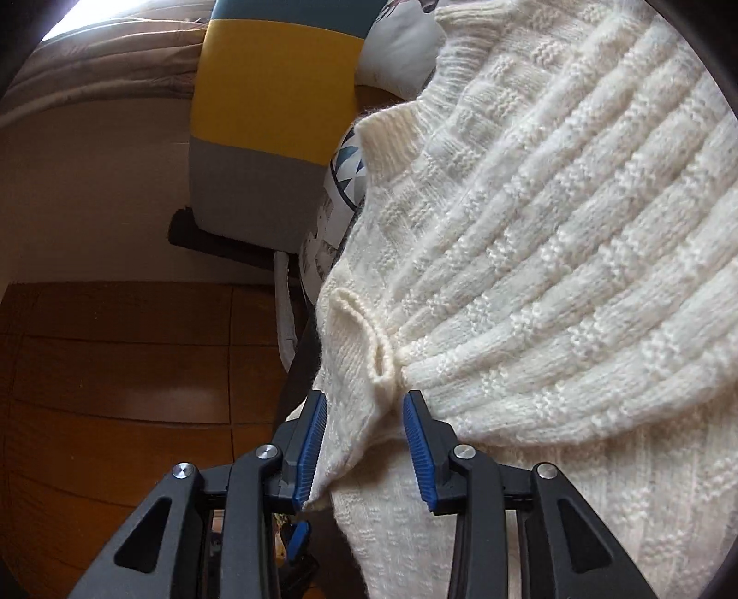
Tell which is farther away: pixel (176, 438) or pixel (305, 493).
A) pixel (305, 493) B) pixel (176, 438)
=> B) pixel (176, 438)
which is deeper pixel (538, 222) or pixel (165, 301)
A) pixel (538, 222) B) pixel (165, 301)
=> B) pixel (165, 301)
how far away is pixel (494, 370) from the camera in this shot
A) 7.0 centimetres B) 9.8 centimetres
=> B) 9.8 centimetres
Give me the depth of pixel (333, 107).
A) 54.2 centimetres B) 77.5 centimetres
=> A) 54.2 centimetres
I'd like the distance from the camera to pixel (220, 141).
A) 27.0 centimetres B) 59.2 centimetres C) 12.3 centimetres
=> B) 59.2 centimetres
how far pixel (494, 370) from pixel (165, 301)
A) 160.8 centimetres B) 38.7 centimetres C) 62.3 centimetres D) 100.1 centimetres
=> A) 160.8 centimetres
